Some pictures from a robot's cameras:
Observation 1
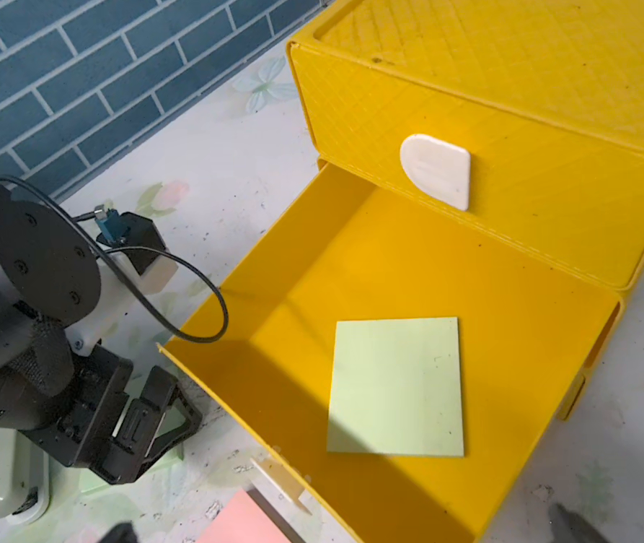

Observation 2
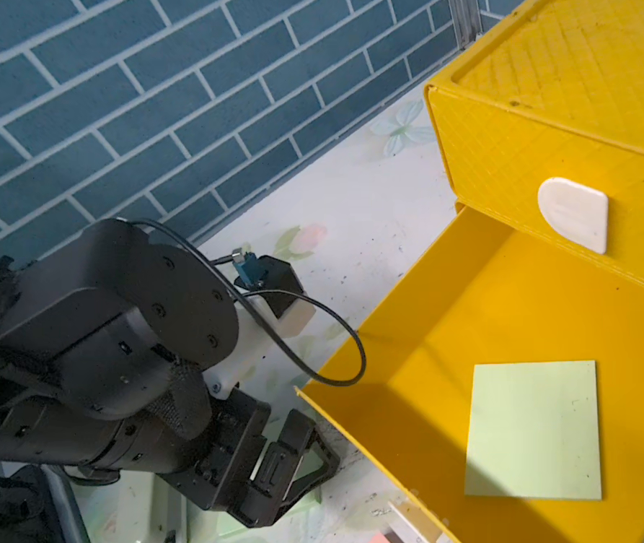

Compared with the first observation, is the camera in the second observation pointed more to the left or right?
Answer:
left
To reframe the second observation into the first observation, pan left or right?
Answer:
right
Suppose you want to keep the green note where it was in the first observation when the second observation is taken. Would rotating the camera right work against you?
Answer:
no
